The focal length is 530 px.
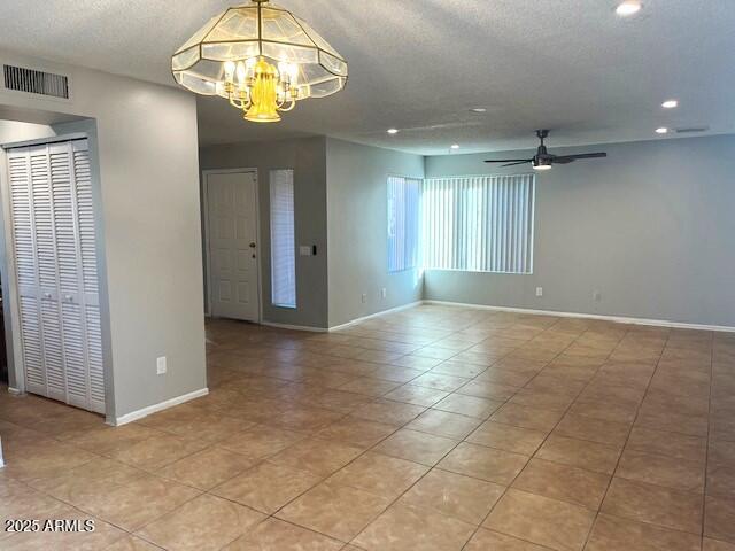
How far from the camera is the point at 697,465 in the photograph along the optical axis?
3135mm

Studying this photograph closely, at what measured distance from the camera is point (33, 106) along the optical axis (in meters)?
3.21

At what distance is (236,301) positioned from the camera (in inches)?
297

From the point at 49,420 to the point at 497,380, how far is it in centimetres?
360

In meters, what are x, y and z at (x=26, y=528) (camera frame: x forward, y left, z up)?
(2.53, 1.62, -1.21)

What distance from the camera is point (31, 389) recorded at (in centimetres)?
442

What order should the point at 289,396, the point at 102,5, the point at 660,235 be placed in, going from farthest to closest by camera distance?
the point at 660,235, the point at 289,396, the point at 102,5

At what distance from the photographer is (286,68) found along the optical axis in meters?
2.17

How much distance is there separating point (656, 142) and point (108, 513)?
7.16m

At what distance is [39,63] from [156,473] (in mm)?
2539

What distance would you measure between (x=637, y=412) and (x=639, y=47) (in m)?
2.56

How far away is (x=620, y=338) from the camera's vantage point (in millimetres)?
6387

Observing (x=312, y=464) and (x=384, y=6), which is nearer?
(x=384, y=6)

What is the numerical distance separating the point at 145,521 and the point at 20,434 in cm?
166

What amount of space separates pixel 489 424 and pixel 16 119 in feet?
12.6

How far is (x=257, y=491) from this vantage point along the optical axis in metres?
2.85

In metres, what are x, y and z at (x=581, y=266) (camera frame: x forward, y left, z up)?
(7.52, -3.03, 0.12)

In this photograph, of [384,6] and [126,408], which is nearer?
[384,6]

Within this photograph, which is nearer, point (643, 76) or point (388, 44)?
point (388, 44)

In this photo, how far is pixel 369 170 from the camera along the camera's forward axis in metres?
7.35

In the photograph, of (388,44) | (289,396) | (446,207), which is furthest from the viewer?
(446,207)

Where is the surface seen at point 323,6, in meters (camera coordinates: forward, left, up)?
(2.46, 0.20, 1.24)

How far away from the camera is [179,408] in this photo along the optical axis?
4102 millimetres
